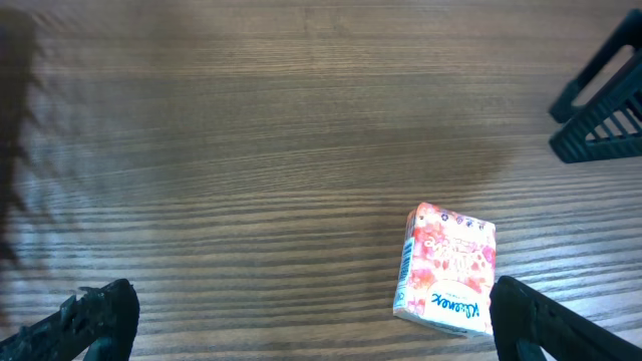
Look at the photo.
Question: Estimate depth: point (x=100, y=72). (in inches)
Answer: 10.8 inches

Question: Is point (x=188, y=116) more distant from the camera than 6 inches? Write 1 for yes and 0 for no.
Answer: 1

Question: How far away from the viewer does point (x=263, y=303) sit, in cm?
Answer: 20.3 centimeters

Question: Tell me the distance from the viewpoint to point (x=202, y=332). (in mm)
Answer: 192 millimeters

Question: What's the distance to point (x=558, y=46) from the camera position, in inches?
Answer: 14.7 inches

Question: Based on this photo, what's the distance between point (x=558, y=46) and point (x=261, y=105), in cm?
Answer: 35.1 centimeters

